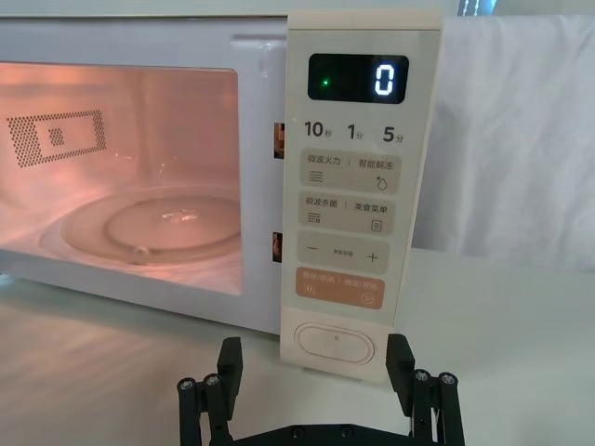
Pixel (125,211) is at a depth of 46 centimetres.
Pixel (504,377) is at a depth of 30 centimetres.
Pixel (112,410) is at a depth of 25 centimetres.
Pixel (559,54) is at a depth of 46 centimetres.
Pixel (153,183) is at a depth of 57 centimetres.
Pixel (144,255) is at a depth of 36 centimetres.
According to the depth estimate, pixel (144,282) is 33 centimetres from the camera.
